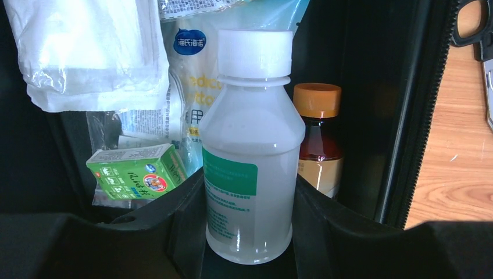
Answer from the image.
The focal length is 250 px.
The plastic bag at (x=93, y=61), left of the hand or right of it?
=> left
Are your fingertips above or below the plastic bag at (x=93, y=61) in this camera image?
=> below
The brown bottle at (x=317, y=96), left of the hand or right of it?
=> right
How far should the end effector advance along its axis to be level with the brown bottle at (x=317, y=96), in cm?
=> 3.0
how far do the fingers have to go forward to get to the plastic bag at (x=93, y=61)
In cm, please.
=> 3.6
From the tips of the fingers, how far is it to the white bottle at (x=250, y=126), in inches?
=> 2.3
